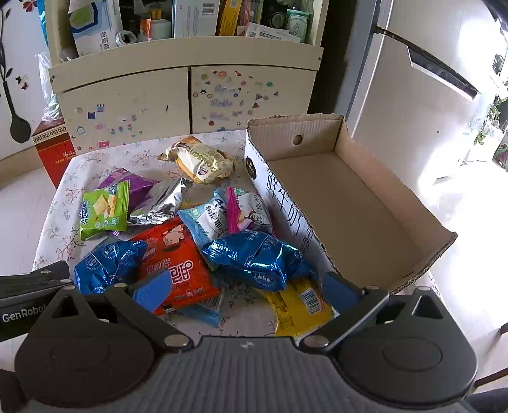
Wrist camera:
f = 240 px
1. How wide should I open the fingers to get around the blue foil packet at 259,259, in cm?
5.0
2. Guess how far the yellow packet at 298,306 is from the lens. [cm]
21.8
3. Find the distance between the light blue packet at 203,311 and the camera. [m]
0.224
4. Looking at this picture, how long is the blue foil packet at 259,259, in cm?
9.1
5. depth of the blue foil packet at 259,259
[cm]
20.5
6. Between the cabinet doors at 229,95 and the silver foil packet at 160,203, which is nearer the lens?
silver foil packet
